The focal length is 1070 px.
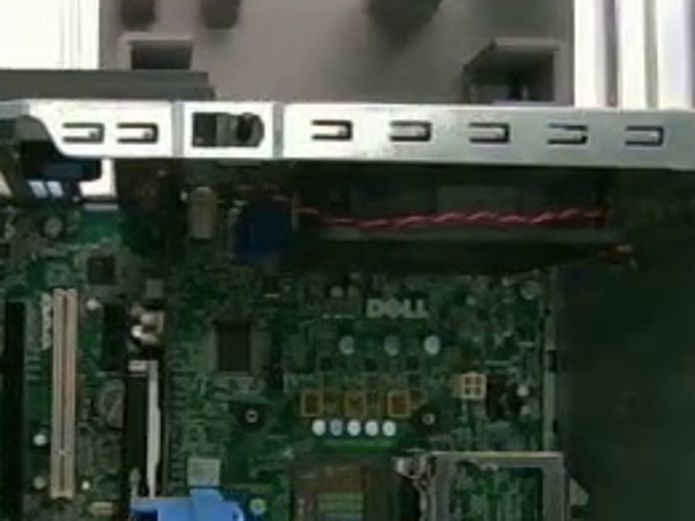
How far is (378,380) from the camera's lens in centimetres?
45.4

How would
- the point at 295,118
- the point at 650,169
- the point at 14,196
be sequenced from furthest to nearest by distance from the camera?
the point at 14,196
the point at 650,169
the point at 295,118

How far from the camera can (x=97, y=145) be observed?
11.32 inches

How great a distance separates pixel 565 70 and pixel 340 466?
201 mm

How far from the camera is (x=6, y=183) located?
1.300 feet

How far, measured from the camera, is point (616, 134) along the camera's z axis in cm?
31.8

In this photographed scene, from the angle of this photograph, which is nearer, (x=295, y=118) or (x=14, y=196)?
(x=295, y=118)

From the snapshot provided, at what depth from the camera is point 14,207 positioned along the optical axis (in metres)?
0.432

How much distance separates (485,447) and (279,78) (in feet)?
0.593

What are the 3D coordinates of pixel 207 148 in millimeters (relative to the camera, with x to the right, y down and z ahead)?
(-39, -31, 294)

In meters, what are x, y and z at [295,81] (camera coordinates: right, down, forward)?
(-0.024, -0.077, 0.475)

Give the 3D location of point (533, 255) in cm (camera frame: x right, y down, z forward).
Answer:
(6.1, -0.1, 37.7)

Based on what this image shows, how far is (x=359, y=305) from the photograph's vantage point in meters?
0.457

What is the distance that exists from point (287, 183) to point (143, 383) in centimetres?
9.5

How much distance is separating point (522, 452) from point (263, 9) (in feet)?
0.719

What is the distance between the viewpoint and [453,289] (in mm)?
466

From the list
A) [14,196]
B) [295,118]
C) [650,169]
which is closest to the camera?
[295,118]

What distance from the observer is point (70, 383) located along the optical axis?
0.415 meters

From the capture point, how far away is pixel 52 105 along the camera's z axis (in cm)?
28.6

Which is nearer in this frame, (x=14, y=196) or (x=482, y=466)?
(x=14, y=196)

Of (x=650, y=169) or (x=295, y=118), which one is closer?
(x=295, y=118)

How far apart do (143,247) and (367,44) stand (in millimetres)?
134

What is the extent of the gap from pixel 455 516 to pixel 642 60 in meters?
0.223
